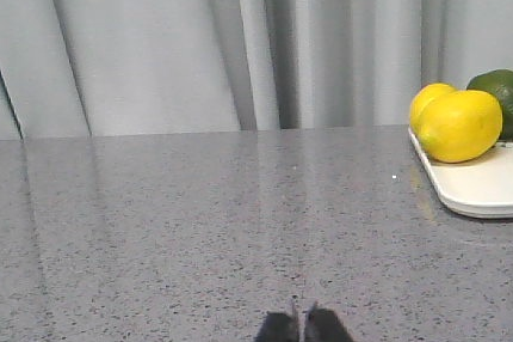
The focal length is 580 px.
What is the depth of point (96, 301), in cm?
33.9
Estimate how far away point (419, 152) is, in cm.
53.0
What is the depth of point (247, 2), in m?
0.677
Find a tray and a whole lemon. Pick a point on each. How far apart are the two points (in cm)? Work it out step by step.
Tray: pixel (506, 184), depth ~ 46.7 cm
Whole lemon: pixel (461, 124), depth ~ 49.9 cm
Offset in the image plane ~ 5.9 cm
Depth offset = 49.9 - 46.7 = 3.2 cm
Straight-line distance = sqrt(offset in the image plane**2 + depth offset**2) = sqrt(5.9**2 + 3.2**2) = 6.7 cm
